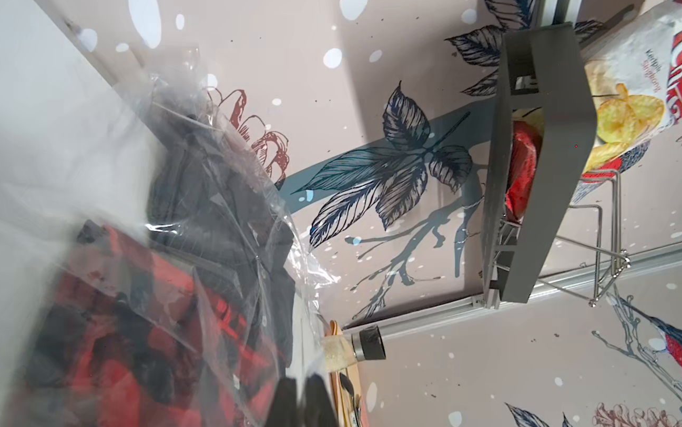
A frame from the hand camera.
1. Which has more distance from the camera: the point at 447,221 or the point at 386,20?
My answer is the point at 447,221.
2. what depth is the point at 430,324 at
I'd say 1.041 m.
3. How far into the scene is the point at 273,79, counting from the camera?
It's 0.387 m away.
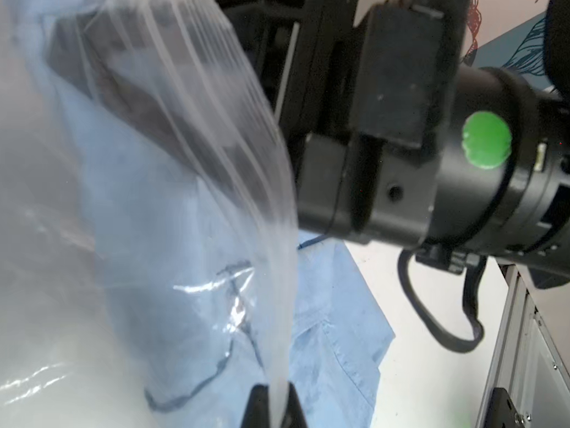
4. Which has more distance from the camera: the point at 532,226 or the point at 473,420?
My answer is the point at 473,420.
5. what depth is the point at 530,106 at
I'd say 0.107 m.
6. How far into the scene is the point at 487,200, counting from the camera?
It's 0.109 m away.
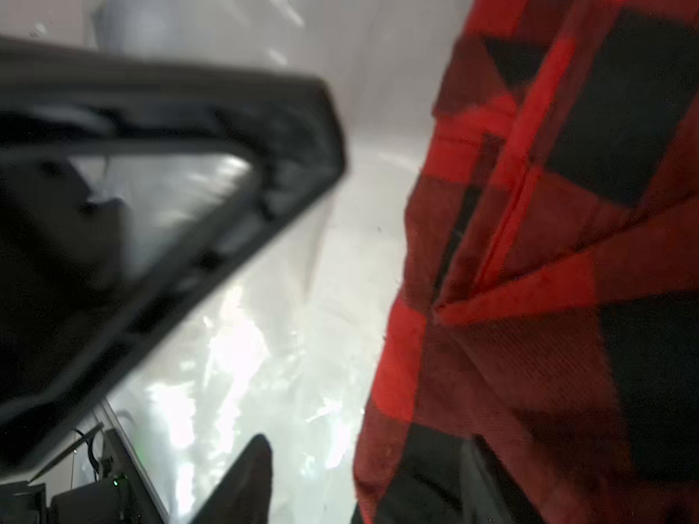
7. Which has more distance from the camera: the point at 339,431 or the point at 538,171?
My answer is the point at 339,431.
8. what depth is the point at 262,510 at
I'd say 0.092 m.
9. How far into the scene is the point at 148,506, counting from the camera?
It's 0.379 m away.
